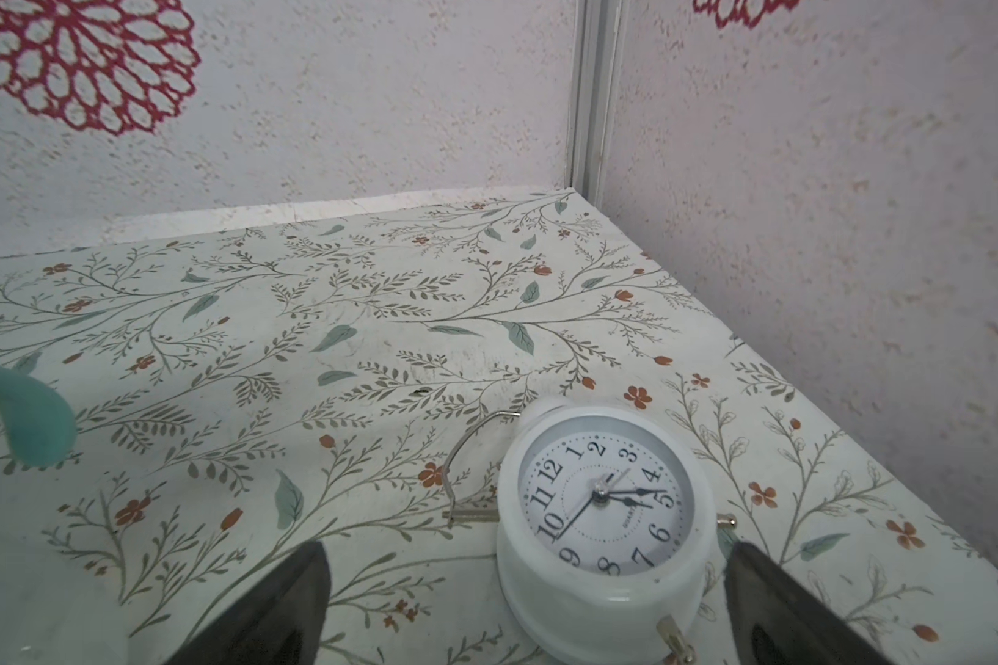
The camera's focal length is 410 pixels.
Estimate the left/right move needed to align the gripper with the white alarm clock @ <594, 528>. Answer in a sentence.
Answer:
Taken left-right from the claw, the white alarm clock @ <594, 528> is located 0.9 in right.
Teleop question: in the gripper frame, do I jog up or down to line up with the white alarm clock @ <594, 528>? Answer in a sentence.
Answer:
In the gripper's frame, pointing straight at the white alarm clock @ <594, 528> requires the gripper to move down.
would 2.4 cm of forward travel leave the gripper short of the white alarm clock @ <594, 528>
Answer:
Yes
